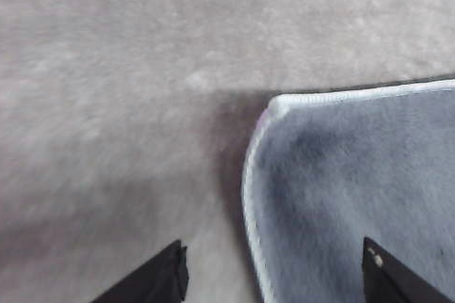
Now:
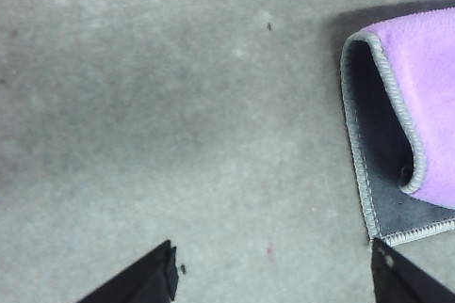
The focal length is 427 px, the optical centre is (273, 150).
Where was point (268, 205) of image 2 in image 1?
out of view
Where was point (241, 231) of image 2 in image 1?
out of view
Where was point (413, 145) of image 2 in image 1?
out of view
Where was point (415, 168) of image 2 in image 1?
out of view
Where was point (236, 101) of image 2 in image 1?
out of view
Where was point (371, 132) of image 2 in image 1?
out of view
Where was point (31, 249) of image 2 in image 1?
out of view
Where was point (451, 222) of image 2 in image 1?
out of view
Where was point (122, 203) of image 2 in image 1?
out of view
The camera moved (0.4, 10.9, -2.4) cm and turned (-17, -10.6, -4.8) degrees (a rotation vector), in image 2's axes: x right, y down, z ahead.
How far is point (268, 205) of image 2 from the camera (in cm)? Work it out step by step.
In image 1: out of view, so can't triangulate
Depth ≈ 22.0 cm
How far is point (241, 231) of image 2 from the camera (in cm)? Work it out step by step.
In image 1: out of view, so can't triangulate
Depth ≈ 21.5 cm
